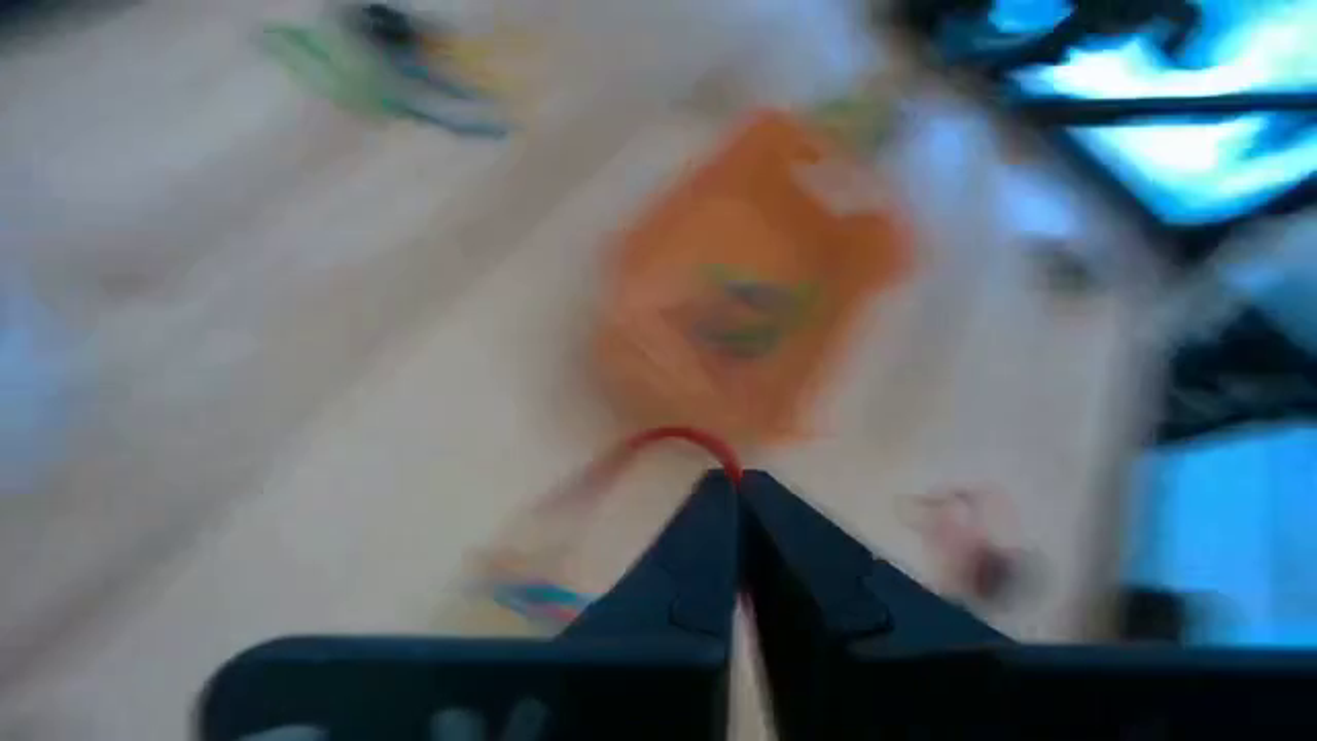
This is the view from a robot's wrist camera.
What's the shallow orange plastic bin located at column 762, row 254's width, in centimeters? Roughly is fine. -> About 14 centimeters.
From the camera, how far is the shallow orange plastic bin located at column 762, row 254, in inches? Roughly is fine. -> About 18 inches.
